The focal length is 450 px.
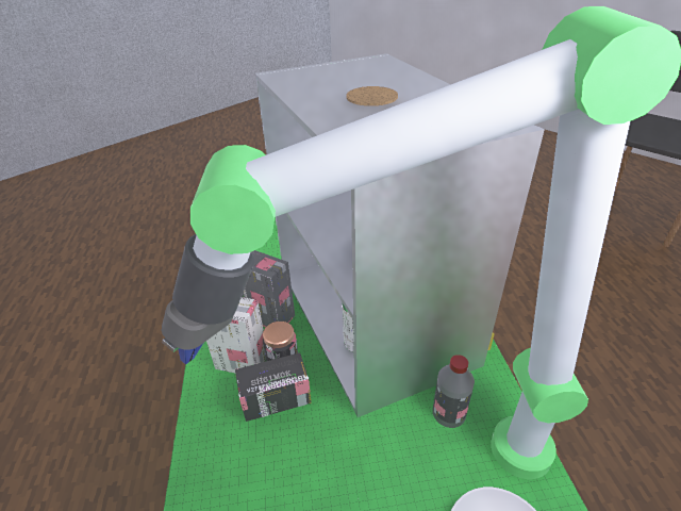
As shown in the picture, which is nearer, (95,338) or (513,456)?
(513,456)

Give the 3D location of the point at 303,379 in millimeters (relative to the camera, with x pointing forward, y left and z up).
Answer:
(835, 68, -228)

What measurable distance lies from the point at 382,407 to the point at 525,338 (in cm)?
111.8

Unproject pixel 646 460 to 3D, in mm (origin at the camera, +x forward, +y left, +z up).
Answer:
(1383, -933, -625)

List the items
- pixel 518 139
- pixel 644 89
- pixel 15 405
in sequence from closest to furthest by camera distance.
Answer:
pixel 644 89 → pixel 518 139 → pixel 15 405

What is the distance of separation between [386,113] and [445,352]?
0.564 meters

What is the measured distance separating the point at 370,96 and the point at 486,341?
1.671 feet

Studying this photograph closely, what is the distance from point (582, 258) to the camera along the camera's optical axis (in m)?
0.487

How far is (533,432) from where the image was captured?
0.705 m

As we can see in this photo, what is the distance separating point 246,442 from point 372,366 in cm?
27.3

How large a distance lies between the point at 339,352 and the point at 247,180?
625 mm

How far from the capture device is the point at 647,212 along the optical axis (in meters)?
2.453

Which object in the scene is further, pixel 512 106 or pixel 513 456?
pixel 513 456

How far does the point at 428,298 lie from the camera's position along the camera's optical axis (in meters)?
0.734

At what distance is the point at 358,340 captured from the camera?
722 mm

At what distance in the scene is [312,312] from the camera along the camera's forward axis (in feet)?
3.482

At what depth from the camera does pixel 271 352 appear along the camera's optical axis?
2.896ft

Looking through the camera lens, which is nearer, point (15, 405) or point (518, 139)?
point (518, 139)

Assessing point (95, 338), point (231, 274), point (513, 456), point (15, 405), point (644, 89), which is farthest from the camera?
point (95, 338)

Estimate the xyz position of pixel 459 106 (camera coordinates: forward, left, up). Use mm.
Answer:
(384, -101, 126)

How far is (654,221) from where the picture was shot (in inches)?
93.68

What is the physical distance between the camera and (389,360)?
0.789m

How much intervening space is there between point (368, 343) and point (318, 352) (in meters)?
0.267
